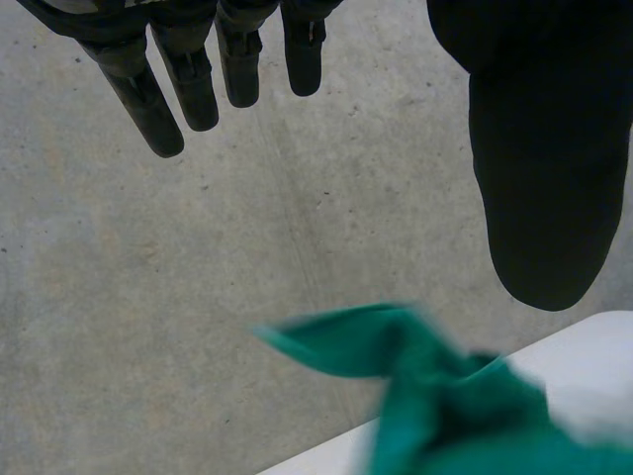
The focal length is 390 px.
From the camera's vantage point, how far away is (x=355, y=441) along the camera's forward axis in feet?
2.142

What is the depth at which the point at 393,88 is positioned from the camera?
0.790 m

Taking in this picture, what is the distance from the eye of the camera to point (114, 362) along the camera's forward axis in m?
0.603

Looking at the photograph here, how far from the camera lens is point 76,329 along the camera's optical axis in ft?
1.947

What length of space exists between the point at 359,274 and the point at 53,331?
0.507m

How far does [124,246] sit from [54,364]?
201 millimetres

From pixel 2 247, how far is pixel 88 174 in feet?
0.533

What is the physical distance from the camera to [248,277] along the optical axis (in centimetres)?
67.3

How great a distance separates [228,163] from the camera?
68.2 centimetres

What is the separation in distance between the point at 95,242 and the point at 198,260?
160 millimetres

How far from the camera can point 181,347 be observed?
63.3cm

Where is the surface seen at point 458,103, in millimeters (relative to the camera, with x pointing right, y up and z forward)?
(304, 296, 832)

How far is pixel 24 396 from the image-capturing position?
22.32 inches

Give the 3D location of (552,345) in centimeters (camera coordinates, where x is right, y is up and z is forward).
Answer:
(48.7, -21.8, 79.8)

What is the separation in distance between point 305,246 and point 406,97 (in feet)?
1.248

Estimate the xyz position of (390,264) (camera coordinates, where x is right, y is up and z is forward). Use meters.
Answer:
(0.140, -0.046, 0.751)

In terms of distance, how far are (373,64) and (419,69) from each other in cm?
10.7

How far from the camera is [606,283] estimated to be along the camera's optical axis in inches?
35.63
